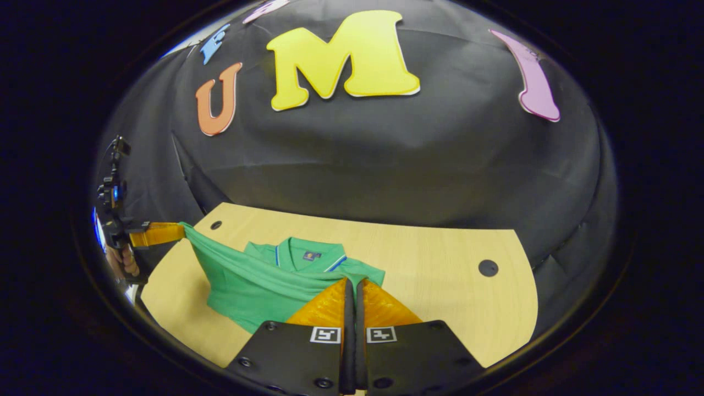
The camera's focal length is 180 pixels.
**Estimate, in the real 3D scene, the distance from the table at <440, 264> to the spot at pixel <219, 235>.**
It's about 663 millimetres.

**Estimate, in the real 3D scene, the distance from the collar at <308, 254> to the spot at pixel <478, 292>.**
It's about 395 millimetres.

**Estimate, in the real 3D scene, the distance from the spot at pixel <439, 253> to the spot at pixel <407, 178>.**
It's about 212 millimetres.

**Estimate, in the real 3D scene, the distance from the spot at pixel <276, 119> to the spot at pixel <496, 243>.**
It's about 679 millimetres.

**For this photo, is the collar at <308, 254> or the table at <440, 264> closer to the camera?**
The table, I think.

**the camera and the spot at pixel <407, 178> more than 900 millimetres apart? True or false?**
False

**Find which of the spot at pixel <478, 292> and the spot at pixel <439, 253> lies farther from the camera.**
The spot at pixel <439, 253> is the farther one.

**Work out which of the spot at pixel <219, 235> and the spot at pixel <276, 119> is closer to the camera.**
That's the spot at pixel <276, 119>.

